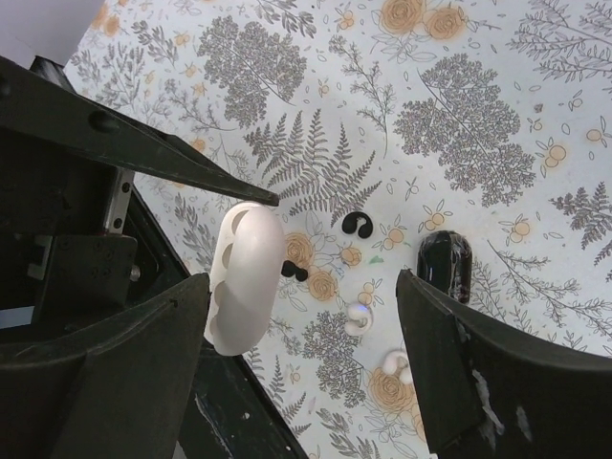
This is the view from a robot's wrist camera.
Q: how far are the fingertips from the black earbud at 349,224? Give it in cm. 18.6 centimeters
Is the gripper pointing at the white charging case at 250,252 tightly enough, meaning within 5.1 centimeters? yes
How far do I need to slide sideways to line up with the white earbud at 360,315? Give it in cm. 4.6 centimeters to the right
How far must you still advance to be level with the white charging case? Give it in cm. 1.0 centimeters
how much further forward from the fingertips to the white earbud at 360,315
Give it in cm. 7.1 centimeters
